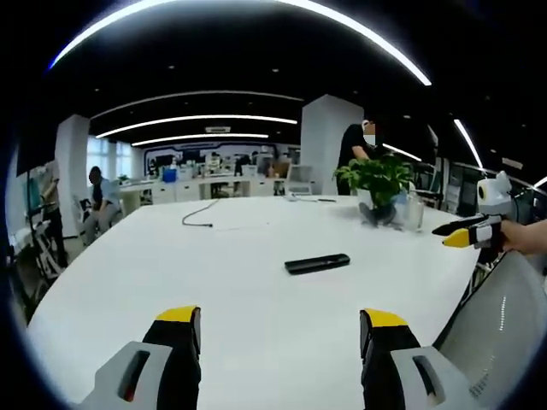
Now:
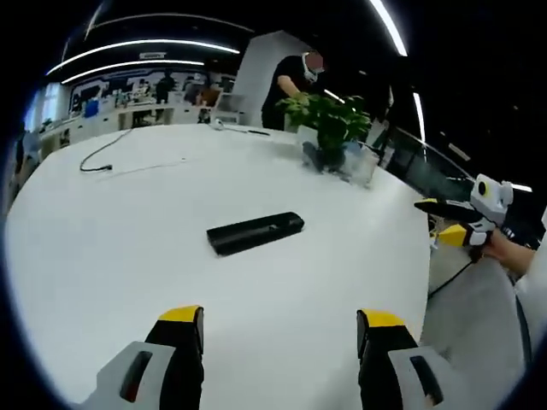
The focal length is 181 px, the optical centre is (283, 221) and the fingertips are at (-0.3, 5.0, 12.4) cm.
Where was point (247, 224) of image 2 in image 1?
[310, 260]
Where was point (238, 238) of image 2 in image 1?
[303, 267]
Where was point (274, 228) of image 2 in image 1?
[328, 262]
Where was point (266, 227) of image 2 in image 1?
[323, 262]
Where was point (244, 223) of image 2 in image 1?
[308, 259]
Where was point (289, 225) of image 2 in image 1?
[338, 261]
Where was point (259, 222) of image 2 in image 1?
[319, 259]
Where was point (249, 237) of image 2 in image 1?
[311, 266]
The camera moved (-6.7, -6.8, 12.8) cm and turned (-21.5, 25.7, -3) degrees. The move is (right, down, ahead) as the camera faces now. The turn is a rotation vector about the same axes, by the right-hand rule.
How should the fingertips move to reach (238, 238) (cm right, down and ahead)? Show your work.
Match in image 1: (303, 267)
Lens distortion: small
With the camera's turn undone = (303, 267) rotated by (21.5, -25.7, 3) degrees = (218, 196)
Parallax in y = 196 − 238 = -42 px
Pixels from centre = 196 − 221 = -25 px
Depth = (focal length × move down − pixels from centre × move ahead) / parallax = (181 × (-6.8) − (-25) × 12.8) / (-42) = (-1230.8 − (-320)) / (-42) = -910.8 / (-42) = 21.7 cm
Right of the camera ≈ -5.6 cm
Down from the camera ≈ 2.1 cm
From the fingertips = (right, down, depth) − fingertips = (-5.6, 2.1, 21.7) − (-0.3, 5.0, 12.4) = (-5.3, -2.9, 9.3) cm
Between the fingers? no
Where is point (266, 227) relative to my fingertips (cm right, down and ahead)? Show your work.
Match in image 1: (323, 262)
Lens distortion: small
With the camera's turn undone = (323, 262) rotated by (21.5, -25.7, 3) degrees = (239, 192)
Parallax in y = 192 − 227 = -35 px
Pixels from centre = 192 − 221 = -29 px
Depth = (focal length × move down − pixels from centre × move ahead) / parallax = (181 × (-6.8) − (-29) × 12.8) / (-35) = (-1230.8 − (-371.2)) / (-35) = -859.6 / (-35) = 24.6 cm
Right of the camera = (x − centre x) × depth / focal length = (266 − 283) × 24.6 / 181 = -2.3 cm
Down from the camera = (y − centre y) × depth / focal length = (227 − 221) × 24.6 / 181 = 0.8 cm
From the fingertips = (right, down, depth) − fingertips = (-2.3, 0.8, 24.6) − (-0.3, 5.0, 12.4) = (-2.0, -4.2, 12.2) cm
Between the fingers? no
